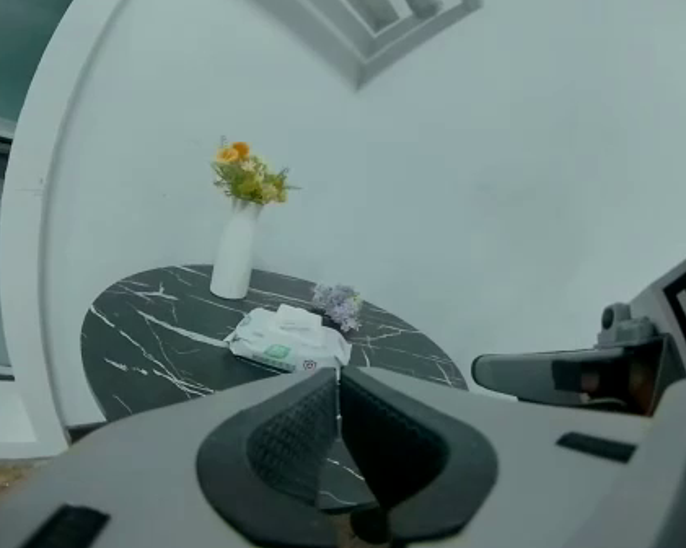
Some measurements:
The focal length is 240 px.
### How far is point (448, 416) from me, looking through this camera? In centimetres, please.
I'd estimate 6.5 cm.

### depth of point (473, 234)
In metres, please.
About 0.694 m from the camera.

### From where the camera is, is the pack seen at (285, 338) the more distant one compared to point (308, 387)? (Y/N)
Y

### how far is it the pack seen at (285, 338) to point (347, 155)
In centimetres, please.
It comes to 88.4 cm.

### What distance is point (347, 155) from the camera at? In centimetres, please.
That's 99.9 cm.

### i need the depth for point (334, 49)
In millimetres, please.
Its depth is about 802 mm.

